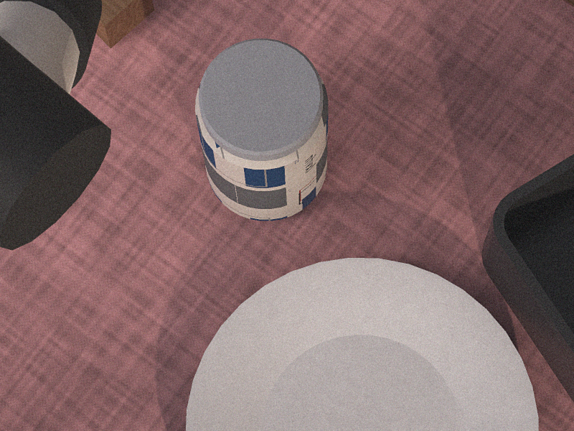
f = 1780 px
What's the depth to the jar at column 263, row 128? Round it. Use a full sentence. From the look of it, the jar at column 263, row 128 is 4 feet from the camera.
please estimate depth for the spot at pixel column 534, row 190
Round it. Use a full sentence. The spot at pixel column 534, row 190 is at a depth of 4 feet.
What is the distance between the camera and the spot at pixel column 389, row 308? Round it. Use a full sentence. The spot at pixel column 389, row 308 has a depth from the camera of 4 feet.
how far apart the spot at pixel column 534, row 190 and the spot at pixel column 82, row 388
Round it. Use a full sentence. From the spot at pixel column 534, row 190 to the spot at pixel column 82, row 388 it is 1 foot.
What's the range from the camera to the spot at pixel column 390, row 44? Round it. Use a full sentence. The spot at pixel column 390, row 44 lies at roughly 4 feet from the camera.
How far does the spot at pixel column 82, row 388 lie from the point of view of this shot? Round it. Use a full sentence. From the look of it, the spot at pixel column 82, row 388 is 4 feet from the camera.
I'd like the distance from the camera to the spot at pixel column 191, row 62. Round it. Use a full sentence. The spot at pixel column 191, row 62 appears at a camera distance of 4 feet.
